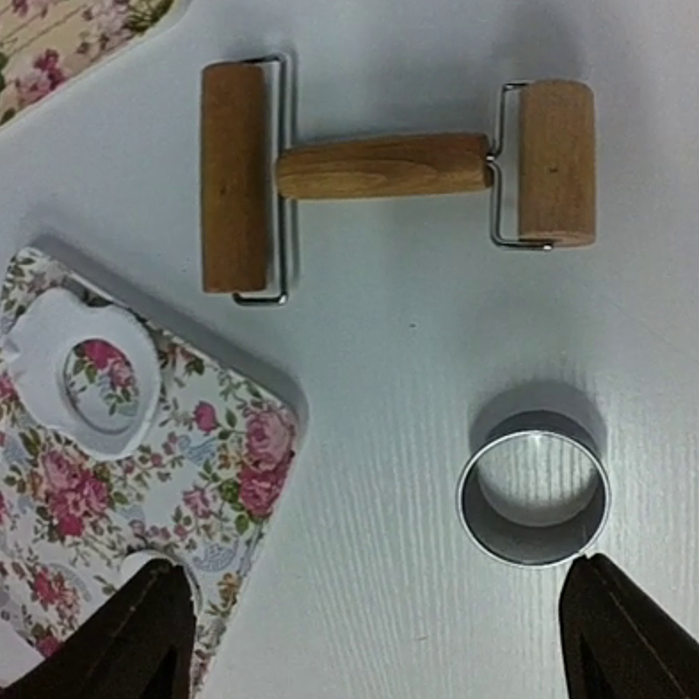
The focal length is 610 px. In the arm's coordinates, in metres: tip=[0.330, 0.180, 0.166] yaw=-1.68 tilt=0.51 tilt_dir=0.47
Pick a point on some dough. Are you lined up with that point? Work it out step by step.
Dough: at (82, 377)
Where the gripper would land: (503, 385)
Error right in the picture ≈ -0.236 m
Error up in the picture ≈ -0.014 m
Picture right, in the arm's axes = (cos(yaw), sin(yaw)) = (cos(-1.68), sin(-1.68)) = (-0.109, -0.994)
Picture up, in the arm's axes = (-sin(yaw), cos(yaw)) = (0.994, -0.109)
Move = error right * picture right + error up * picture up = -0.236 * (-0.109, -0.994) + (-0.014) * (0.994, -0.109) = (0.012, 0.236) m
Goal = tip + move = (0.330, 0.180) + (0.012, 0.236) = (0.342, 0.416) m
Distance to move = sqrt(0.012^2 + 0.236^2) = 0.236 m
Lined up (within 0.02 m)? 0.236 >= 0.02, so no
